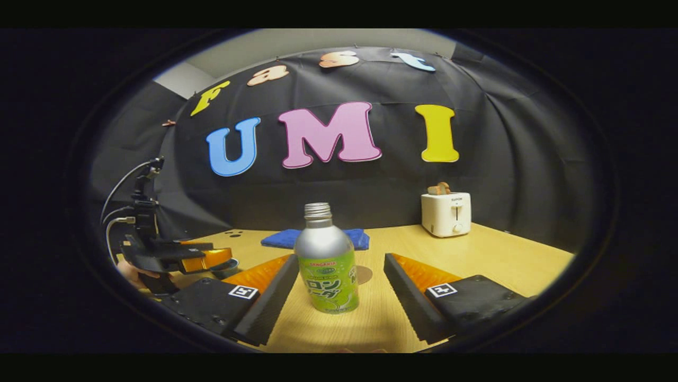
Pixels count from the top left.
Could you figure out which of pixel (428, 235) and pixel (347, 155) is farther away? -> pixel (347, 155)
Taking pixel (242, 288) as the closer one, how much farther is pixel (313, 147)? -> 21.1 in
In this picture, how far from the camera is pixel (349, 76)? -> 22.3 in
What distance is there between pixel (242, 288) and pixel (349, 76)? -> 32.5 in
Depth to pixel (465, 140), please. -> 21.0 in
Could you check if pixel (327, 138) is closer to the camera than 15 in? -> no
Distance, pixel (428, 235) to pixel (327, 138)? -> 20.8 in
